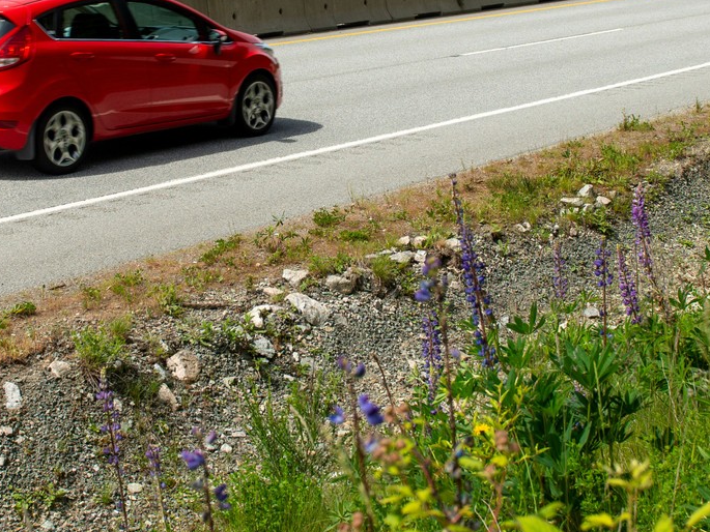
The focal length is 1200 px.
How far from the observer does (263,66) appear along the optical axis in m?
12.9

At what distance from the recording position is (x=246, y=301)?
25.1 ft

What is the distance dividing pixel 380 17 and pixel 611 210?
1612 centimetres

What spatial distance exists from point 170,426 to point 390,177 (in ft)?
15.4

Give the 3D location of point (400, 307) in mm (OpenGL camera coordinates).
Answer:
(287, -263, -8027)

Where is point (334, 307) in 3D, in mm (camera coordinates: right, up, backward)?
(-145, -259, -7831)

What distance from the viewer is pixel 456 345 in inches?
304

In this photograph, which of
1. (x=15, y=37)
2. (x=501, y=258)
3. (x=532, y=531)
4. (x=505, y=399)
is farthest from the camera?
(x=15, y=37)

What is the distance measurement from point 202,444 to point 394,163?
545 cm

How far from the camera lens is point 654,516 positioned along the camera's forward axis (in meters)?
4.40

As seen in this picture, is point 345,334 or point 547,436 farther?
point 345,334

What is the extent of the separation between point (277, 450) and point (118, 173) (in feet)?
18.5

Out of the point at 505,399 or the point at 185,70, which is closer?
the point at 505,399

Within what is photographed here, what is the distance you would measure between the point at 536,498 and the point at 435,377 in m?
1.03

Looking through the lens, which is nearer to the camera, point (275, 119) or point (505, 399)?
point (505, 399)

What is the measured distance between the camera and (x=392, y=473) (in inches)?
130

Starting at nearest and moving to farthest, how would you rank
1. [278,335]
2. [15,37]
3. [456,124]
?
[278,335] < [15,37] < [456,124]

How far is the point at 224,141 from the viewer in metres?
12.7

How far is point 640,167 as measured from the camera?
35.6 feet

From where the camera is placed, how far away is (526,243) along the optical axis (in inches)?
360

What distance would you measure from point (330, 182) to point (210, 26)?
9.19 ft

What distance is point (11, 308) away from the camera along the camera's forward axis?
23.7 ft

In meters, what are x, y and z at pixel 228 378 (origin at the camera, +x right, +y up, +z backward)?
(-0.74, -0.64, -7.02)
